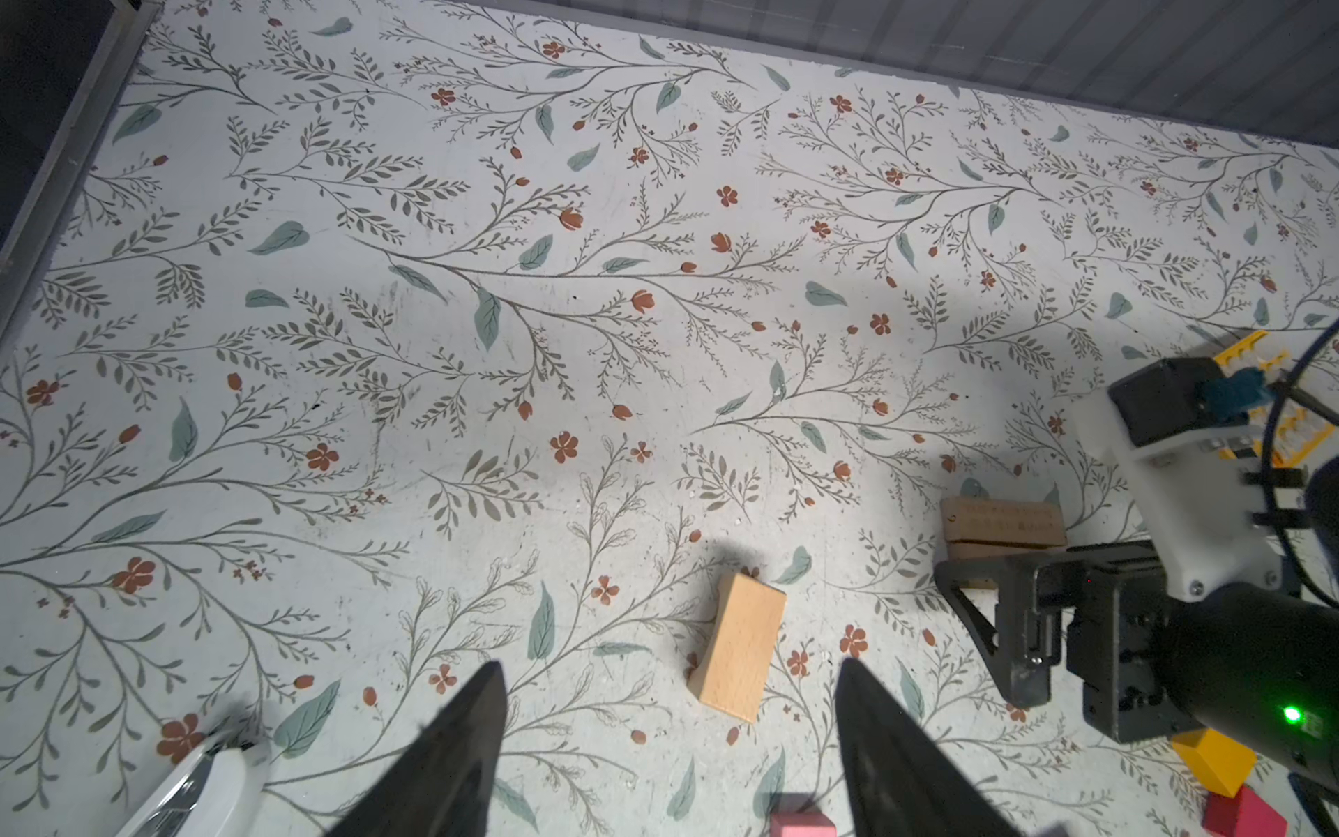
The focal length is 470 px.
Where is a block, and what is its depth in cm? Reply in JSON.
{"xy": [727, 681], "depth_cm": 22.9}
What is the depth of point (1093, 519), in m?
0.320
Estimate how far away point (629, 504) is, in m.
0.274
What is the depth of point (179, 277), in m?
0.271
